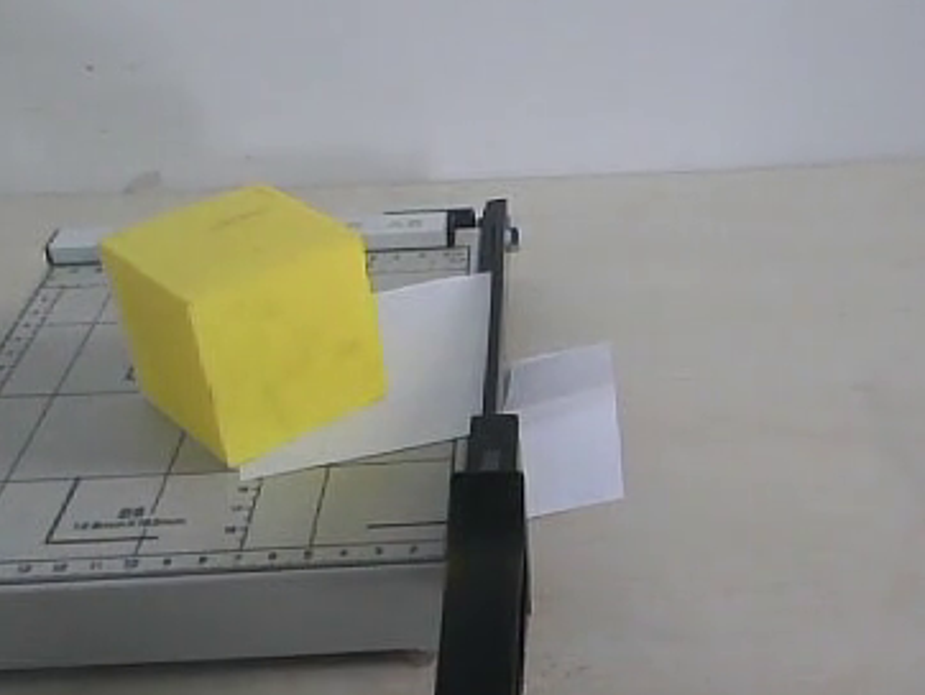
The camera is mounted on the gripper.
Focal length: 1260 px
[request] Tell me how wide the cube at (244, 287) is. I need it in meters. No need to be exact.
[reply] Close to 0.08 meters.
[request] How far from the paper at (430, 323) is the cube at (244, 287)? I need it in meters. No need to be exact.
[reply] 0.11 meters or so.
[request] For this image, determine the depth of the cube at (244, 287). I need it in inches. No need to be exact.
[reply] Its depth is about 15 inches.
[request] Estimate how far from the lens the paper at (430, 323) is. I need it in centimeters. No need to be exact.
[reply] It's roughly 47 centimeters from the lens.
